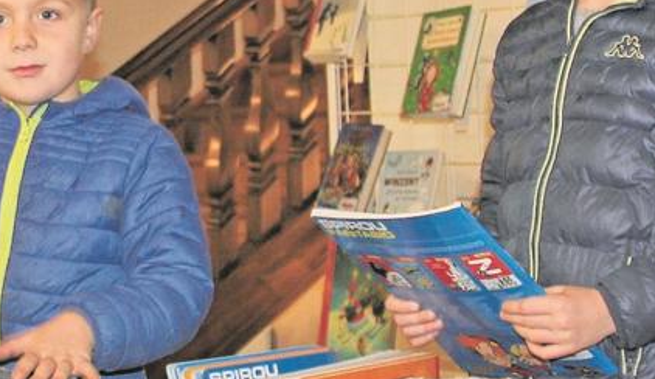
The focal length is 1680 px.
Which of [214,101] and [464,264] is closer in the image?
[464,264]

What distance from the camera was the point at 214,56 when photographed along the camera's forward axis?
21.9 ft

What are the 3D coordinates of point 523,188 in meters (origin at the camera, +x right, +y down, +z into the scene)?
(0.23, 0.00, 1.96)

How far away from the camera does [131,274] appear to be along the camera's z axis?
203 centimetres

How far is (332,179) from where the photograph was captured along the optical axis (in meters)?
3.95

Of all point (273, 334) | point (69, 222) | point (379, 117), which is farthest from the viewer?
point (273, 334)

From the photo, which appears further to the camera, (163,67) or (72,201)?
(163,67)

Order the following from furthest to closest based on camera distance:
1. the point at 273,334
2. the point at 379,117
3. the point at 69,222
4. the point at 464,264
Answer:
1. the point at 273,334
2. the point at 379,117
3. the point at 69,222
4. the point at 464,264

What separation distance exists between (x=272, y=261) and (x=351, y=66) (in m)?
1.94

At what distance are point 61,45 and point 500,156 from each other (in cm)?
56

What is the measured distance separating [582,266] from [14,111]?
2.49ft

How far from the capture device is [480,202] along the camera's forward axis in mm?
2121

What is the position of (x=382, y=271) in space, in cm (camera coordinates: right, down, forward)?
(6, 9, 185)

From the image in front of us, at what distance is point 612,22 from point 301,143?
442cm

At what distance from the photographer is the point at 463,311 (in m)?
1.83

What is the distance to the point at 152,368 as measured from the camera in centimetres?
568

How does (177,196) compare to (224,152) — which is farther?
(224,152)

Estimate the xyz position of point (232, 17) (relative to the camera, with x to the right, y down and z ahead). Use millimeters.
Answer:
(-382, -687, 6699)

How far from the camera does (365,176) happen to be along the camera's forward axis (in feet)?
12.7

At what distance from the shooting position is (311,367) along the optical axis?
2.01 metres

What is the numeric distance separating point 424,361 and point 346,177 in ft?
6.52

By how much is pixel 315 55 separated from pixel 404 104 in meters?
0.26

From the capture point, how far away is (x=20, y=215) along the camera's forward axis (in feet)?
6.82
